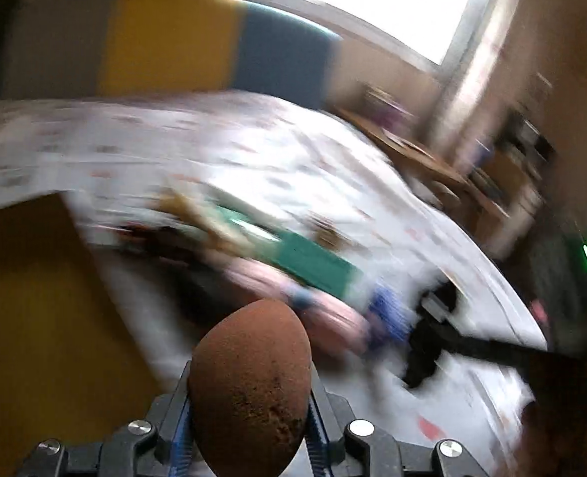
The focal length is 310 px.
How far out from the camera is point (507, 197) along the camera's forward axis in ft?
5.988

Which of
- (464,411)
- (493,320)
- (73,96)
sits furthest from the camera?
(73,96)

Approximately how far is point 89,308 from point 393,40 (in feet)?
5.708

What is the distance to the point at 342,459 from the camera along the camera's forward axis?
0.204 feet

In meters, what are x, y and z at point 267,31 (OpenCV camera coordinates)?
(-0.057, -0.696, 0.859)

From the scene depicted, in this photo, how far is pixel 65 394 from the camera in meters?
0.152

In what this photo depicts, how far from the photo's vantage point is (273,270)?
285mm

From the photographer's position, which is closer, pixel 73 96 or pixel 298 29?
pixel 73 96

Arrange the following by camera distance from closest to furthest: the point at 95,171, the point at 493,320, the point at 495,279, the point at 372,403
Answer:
the point at 372,403, the point at 95,171, the point at 493,320, the point at 495,279

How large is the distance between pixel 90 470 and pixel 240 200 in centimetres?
34.1

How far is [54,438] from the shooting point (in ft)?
0.408

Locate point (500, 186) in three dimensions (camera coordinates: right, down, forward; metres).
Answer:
(1.519, -0.436, 1.865)

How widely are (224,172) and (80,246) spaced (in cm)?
28.0

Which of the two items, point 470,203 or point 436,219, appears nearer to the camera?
point 436,219

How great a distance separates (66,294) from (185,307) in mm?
111

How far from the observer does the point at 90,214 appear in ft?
0.989

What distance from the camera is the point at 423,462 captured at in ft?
0.196

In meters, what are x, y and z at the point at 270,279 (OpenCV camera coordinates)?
(-0.020, 0.036, 0.273)

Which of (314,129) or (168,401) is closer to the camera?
(168,401)

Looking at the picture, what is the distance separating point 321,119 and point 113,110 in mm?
534

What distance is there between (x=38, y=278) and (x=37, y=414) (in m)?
0.132

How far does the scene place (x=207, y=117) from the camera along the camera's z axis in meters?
0.694

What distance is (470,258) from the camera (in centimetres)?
62.9
